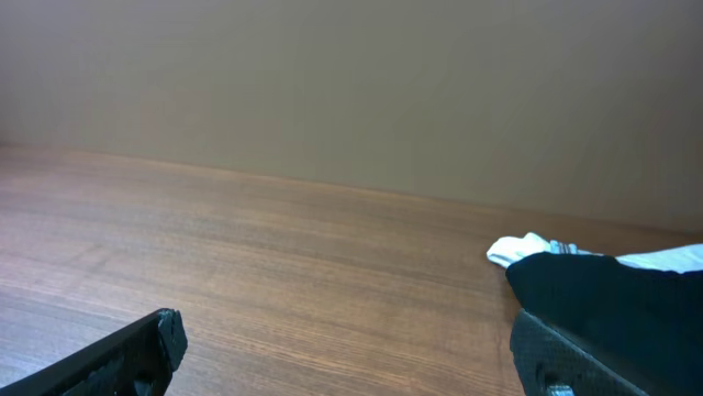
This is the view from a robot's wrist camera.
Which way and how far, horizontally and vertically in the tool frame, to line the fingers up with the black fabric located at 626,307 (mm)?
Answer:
right: 272 / down: 171
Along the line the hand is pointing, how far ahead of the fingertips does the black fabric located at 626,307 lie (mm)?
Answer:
201
